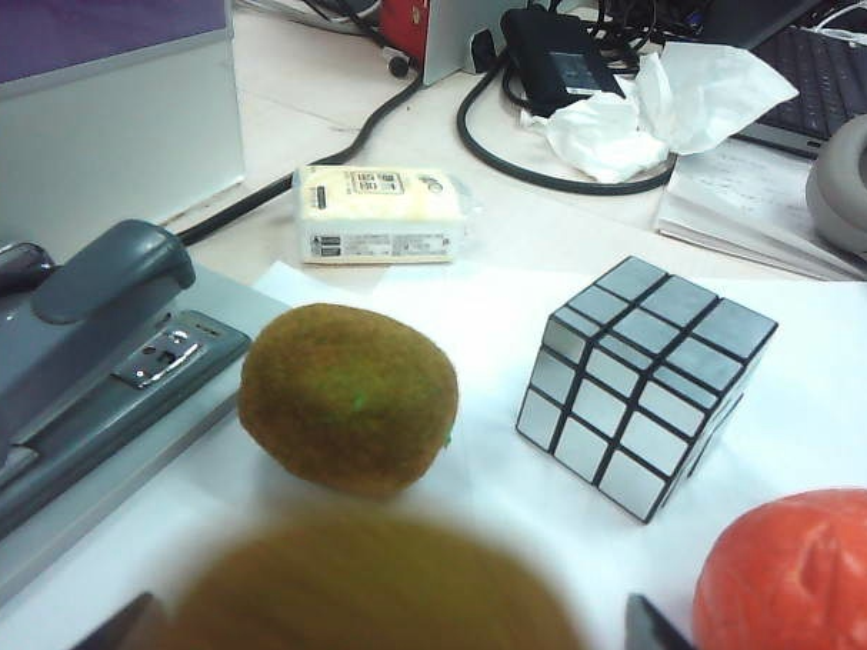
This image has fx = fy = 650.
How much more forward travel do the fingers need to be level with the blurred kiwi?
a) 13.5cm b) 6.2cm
b) 6.2cm

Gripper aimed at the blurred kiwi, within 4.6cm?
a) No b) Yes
a) No

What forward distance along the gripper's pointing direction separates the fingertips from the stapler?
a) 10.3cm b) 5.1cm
a) 10.3cm

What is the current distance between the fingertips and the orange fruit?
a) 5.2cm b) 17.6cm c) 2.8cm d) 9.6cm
d) 9.6cm

